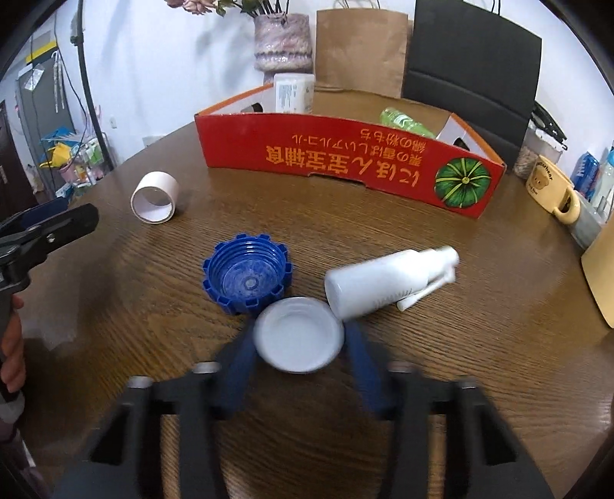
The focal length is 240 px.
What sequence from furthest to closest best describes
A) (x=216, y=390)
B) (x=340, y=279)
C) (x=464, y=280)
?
(x=464, y=280) → (x=340, y=279) → (x=216, y=390)

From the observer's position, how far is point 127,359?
0.109 meters

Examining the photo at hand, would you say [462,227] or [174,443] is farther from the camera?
[462,227]

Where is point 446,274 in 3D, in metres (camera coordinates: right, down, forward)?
(0.102, 0.010, 0.146)

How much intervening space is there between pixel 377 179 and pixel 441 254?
10.5 centimetres

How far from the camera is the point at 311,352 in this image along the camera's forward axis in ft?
0.347

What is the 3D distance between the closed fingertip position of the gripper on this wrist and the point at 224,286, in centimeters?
5.4

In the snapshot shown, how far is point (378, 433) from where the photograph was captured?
0.295ft

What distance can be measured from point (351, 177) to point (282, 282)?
14.1 cm

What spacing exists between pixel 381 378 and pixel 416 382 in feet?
0.042

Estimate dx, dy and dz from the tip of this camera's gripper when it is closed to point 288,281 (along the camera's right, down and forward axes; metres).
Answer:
(-0.010, -0.025, 0.002)

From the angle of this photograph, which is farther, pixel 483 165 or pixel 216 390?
pixel 483 165

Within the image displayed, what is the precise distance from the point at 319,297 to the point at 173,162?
0.286 meters

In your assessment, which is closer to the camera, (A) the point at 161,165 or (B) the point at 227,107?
(B) the point at 227,107

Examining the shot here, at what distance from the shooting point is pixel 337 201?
206 millimetres

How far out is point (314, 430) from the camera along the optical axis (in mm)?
93

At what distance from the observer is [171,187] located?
0.583ft

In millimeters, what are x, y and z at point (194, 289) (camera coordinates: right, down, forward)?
(-73, 19, 145)

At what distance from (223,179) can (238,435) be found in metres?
0.232

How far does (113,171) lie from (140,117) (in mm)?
858

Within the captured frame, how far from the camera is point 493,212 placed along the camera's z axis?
211 mm

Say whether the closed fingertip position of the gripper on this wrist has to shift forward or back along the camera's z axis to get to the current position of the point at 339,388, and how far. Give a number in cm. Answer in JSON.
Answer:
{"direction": "back", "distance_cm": 2.2}

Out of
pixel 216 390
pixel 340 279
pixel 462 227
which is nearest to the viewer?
pixel 216 390

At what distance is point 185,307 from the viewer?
5.35 inches

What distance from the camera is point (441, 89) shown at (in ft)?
0.916

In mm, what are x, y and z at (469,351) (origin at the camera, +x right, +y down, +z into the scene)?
(105, 57, 114)

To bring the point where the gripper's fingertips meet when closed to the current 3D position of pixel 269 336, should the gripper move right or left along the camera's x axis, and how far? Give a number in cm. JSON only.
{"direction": "left", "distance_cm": 1.8}
